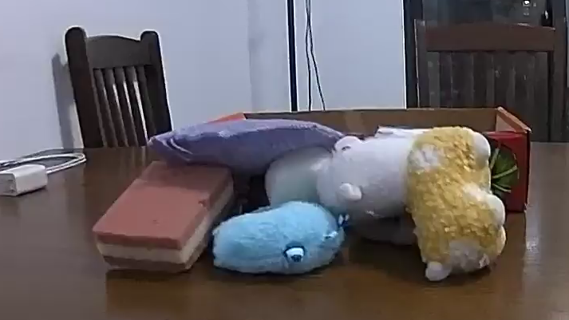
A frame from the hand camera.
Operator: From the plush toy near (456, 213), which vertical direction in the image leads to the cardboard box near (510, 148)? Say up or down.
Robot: Up
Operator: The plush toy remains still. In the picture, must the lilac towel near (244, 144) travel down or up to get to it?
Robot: Down
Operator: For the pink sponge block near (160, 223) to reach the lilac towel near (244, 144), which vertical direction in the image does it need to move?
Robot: Up
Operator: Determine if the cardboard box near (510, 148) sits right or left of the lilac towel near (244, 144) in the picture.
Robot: Right
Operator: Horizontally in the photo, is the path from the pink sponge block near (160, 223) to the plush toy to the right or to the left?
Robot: Right
